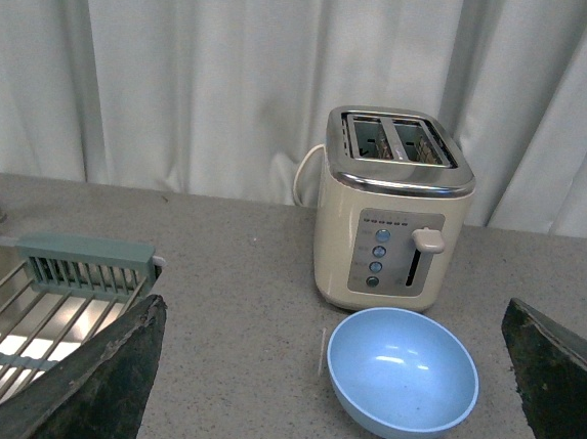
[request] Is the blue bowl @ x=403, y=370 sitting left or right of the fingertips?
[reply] Right, that's it.
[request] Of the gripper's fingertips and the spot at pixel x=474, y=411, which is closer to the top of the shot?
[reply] The gripper's fingertips are closer to the top edge than the spot at pixel x=474, y=411.
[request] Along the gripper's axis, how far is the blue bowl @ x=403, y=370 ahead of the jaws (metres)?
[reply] Close to 0.215m.
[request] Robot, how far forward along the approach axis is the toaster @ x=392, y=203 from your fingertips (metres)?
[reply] Looks like 0.280m.
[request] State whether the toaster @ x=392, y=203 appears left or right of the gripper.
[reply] Right for the toaster @ x=392, y=203.
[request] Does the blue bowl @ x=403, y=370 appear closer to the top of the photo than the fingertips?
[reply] No.
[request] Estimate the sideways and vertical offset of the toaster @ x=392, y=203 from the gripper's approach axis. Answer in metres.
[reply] Shift 0.087m to the right and 0.104m down.
